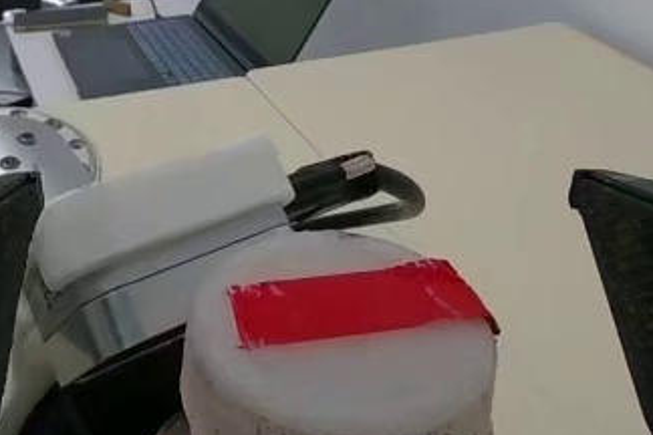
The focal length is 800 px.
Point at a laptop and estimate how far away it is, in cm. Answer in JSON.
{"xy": [182, 43], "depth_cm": 98.5}
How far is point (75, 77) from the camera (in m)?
0.957
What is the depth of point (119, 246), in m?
0.123
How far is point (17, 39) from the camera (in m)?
0.992
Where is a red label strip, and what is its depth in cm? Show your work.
Position in the image: (410, 295)
Edges: (233, 310), (476, 295)
Span in pixels = √((476 - 233)² + (310 - 295)²) = 243 px
Real span ≈ 2.7 cm
Distance from the camera = focal length × real span / span in pixels = 800 × 2.7 / 243 = 8.9 cm
